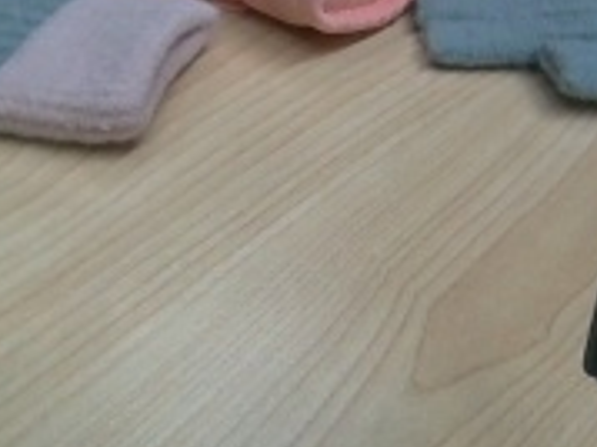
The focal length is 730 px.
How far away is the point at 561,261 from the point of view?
0.190 meters

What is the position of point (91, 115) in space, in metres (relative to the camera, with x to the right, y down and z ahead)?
(-0.061, -0.032, 0.208)

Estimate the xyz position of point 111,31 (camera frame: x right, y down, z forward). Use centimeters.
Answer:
(-6.2, -6.4, 23.4)

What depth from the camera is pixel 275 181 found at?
206mm

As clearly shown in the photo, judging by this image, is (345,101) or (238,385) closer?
(238,385)

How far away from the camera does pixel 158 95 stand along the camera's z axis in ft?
0.720

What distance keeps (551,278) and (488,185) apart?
1.39 inches

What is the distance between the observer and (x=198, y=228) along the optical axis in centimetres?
18.8

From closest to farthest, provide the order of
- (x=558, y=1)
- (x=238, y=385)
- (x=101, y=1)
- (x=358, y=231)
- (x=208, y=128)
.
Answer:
1. (x=238, y=385)
2. (x=358, y=231)
3. (x=208, y=128)
4. (x=101, y=1)
5. (x=558, y=1)

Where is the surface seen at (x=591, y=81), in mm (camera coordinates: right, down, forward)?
(88, -44, 239)

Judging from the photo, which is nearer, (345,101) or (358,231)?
(358,231)

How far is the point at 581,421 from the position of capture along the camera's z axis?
6.12 inches

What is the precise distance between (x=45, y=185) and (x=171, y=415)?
0.084 m

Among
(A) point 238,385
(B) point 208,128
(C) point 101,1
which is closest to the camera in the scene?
(A) point 238,385

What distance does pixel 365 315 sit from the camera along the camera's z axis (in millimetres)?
171

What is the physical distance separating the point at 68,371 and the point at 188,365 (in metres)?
0.026

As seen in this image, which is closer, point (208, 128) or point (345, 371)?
point (345, 371)

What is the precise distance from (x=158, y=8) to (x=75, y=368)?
14.2 cm

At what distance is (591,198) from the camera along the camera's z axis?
0.686ft

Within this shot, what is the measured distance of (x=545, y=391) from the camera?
160 millimetres

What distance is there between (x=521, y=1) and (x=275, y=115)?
0.110 m

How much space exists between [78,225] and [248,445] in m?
0.078

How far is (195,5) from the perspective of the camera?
0.809 ft
